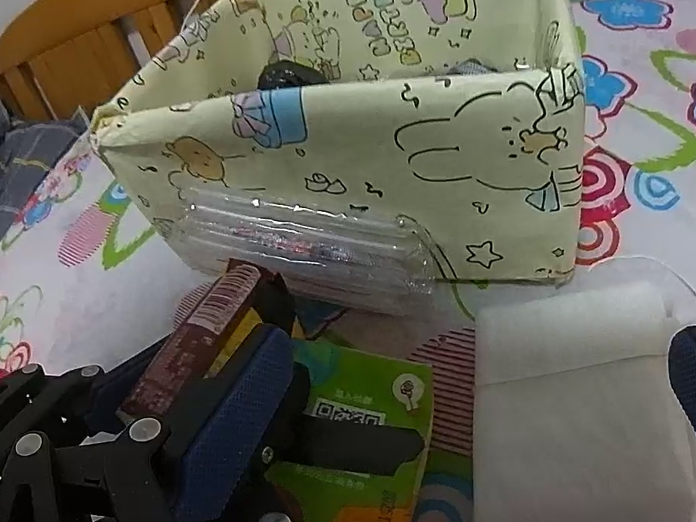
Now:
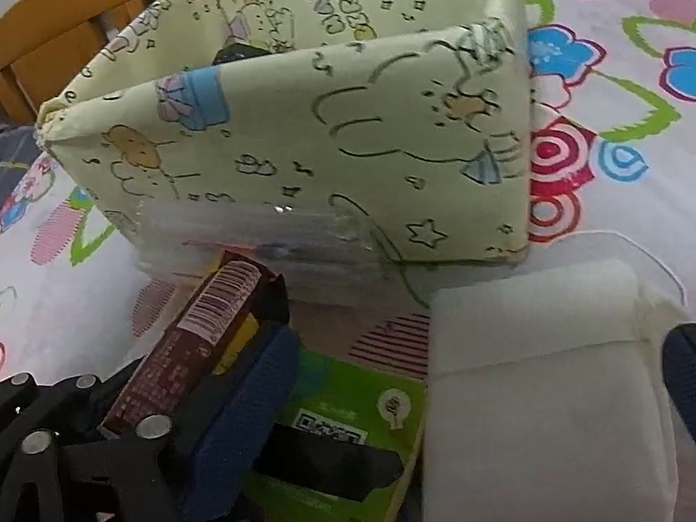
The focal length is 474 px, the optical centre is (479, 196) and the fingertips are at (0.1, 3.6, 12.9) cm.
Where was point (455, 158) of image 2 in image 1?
[522, 187]
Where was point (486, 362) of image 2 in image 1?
[530, 374]
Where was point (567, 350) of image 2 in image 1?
[603, 363]
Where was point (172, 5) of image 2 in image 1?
[220, 18]
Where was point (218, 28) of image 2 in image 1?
[263, 43]
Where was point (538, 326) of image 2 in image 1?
[578, 341]
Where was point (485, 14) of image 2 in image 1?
[557, 57]
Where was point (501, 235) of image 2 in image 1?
[552, 258]
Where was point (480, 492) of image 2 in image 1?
[523, 492]
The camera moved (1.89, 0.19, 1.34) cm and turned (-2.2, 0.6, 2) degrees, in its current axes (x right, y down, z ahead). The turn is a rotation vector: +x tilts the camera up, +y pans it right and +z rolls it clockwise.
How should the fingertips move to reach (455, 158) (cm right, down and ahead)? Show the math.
Same point in image 1: (522, 187)
Lens distortion: small
With the camera's turn undone = (522, 187) rotated by (2.2, -0.6, -2) degrees = (516, 167)
Shift in x = 516 - 455 = 61 px
Pixels from centre = 516 - 479 = 37 px
Depth = (focal length × move right - pixels from centre × move ahead) / shift = (474 × 1.89 - 37 × 1.34) / 61 = (895.86 - 49.58) / 61 = 846.28 / 61 = 13.9 cm
Right of the camera = (x - centre x) × depth / focal length = (455 - 479) × 13.9 / 474 = -0.7 cm
Down from the camera = (y - centre y) × depth / focal length = (158 - 196) × 13.9 / 474 = -1.1 cm
Offset = (right, down, depth) - fingertips = (-0.7, -1.1, 13.9) - (0.1, 3.6, 12.9) = (-0.8, -4.7, 1.0) cm
Between the fingers? no
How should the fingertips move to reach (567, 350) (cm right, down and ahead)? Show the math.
Same point in image 1: (603, 363)
Lens distortion: too large to triangulate
Depth by eye ≈ 13.0 cm
Right of the camera ≈ 2.5 cm
Down from the camera ≈ 4.4 cm
Offset = (right, down, depth) - fingertips = (2.5, 4.4, 13.0) - (0.1, 3.6, 12.9) = (2.4, 0.8, 0.1) cm
Between the fingers? maybe
